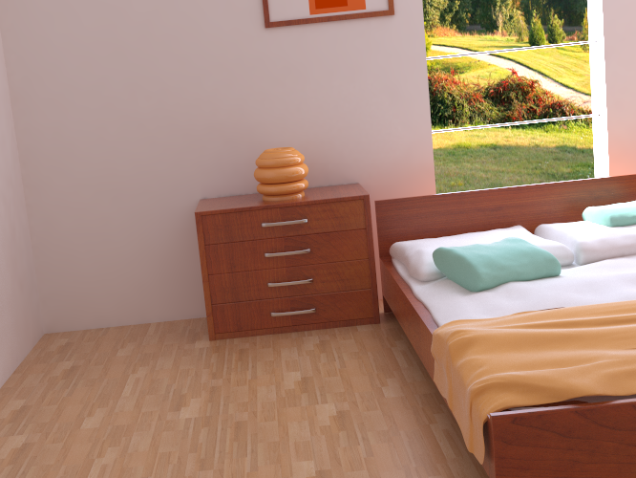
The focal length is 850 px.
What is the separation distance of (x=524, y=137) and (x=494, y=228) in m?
2.50

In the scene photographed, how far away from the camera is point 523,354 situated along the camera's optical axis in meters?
2.58

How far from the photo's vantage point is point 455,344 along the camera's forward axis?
2687mm

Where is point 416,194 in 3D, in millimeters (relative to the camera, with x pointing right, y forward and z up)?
(504, 4367, 229)

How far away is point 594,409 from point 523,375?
0.20 metres

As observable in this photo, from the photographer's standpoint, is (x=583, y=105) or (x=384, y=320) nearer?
(x=384, y=320)

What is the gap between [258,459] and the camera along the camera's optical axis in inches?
108

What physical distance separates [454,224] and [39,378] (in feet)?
6.75

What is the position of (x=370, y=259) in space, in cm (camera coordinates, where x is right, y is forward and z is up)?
(24, 399, -9)

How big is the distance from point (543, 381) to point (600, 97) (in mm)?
2510

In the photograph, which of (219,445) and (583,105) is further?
(583,105)

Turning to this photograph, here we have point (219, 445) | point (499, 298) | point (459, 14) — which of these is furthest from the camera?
point (459, 14)

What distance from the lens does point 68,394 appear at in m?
3.47

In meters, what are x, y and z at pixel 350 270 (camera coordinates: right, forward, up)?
(0.15, 4.00, -0.14)

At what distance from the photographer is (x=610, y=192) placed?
4180 mm

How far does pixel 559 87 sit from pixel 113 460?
15.5 ft

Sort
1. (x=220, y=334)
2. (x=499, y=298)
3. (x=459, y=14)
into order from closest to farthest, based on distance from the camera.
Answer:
1. (x=499, y=298)
2. (x=220, y=334)
3. (x=459, y=14)

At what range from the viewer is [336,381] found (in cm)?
337

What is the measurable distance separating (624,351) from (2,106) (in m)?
2.97

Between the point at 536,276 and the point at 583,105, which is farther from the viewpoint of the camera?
the point at 583,105

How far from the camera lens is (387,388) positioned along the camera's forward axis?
3.26m

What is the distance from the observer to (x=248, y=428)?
2994mm

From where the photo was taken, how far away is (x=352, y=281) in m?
4.01
